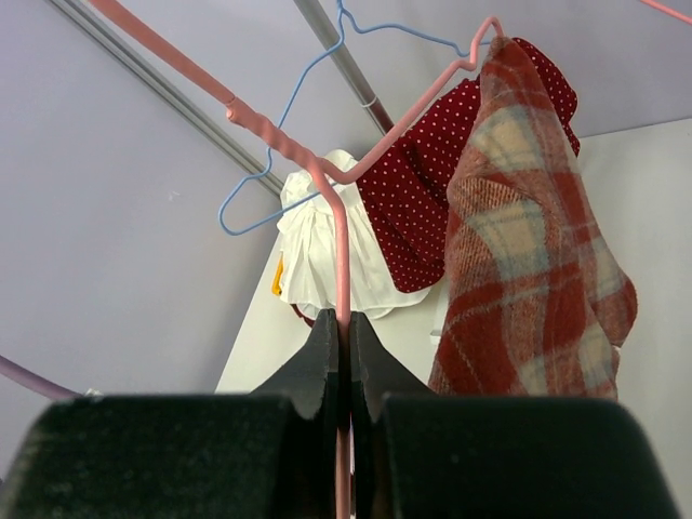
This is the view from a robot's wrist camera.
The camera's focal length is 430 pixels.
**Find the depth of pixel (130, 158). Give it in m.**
about 0.861 m

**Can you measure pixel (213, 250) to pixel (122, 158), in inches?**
about 10.9 in

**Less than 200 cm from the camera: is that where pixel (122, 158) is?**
yes

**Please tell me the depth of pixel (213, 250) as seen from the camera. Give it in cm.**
about 101.4 cm

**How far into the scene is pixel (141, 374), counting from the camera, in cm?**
about 87.3 cm

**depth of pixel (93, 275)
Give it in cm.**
about 80.4 cm

